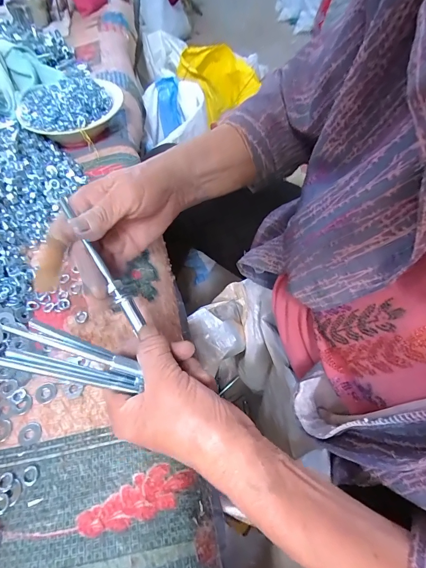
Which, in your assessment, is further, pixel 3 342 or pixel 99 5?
pixel 99 5

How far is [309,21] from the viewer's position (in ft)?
7.341

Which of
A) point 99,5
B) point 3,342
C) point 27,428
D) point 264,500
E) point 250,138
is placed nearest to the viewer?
point 264,500

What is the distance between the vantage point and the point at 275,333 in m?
0.441

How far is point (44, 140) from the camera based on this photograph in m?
0.495

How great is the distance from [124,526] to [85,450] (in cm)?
6.1

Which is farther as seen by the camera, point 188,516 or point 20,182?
point 20,182

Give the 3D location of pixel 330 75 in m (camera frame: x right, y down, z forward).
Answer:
(0.087, -0.158, 0.279)

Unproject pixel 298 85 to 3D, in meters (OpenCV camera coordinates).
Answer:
(0.076, -0.185, 0.337)

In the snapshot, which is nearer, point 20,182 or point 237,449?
point 237,449

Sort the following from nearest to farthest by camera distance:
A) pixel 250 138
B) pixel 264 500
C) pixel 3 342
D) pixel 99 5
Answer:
pixel 264 500 → pixel 3 342 → pixel 250 138 → pixel 99 5

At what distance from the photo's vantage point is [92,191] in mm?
258

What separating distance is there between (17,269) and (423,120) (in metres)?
0.364

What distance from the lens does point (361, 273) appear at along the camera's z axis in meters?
0.248

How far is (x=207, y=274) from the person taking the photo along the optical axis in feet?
3.312

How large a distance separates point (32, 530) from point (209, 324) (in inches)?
11.31

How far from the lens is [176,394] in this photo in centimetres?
19.2

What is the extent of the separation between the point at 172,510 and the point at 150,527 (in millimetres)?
20

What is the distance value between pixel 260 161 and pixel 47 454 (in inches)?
13.48

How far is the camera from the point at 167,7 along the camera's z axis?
221.0 centimetres

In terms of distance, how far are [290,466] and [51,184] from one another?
42.3 centimetres

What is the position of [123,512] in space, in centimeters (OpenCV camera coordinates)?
(-6.4, 16.2, 20.2)

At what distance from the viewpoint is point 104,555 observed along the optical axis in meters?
0.186
